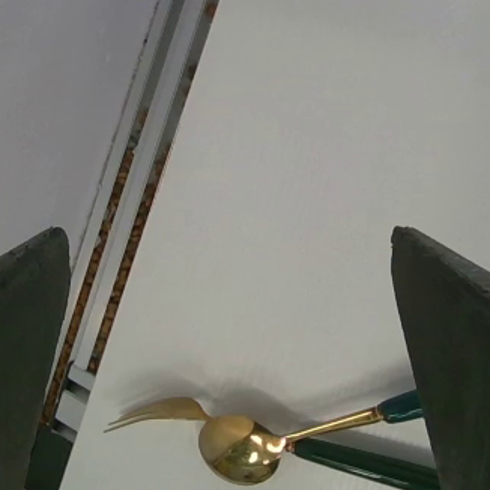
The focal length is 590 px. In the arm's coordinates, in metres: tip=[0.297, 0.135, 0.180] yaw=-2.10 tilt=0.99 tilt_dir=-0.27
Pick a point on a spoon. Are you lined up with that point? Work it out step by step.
Spoon: pixel (241, 451)
Spot straight below the gripper: (350, 225)
Error right in the picture ≈ -0.059 m
Error up in the picture ≈ -0.121 m
Picture right, in the arm's axes = (cos(yaw), sin(yaw)) = (cos(-2.10), sin(-2.10)) = (-0.505, -0.863)
Picture up, in the arm's axes = (-sin(yaw), cos(yaw)) = (0.863, -0.505)
Move = error right × picture right + error up × picture up = -0.059 × (-0.505, -0.863) + (-0.121) × (0.863, -0.505) = (-0.075, 0.112) m
Goal = tip + move = (0.297, 0.135) + (-0.075, 0.112) = (0.222, 0.247) m
Length of the move = √((-0.075)² + 0.112²) = 0.135 m
Lined up (within 0.02 m)? 0.135 ≥ 0.02, so no
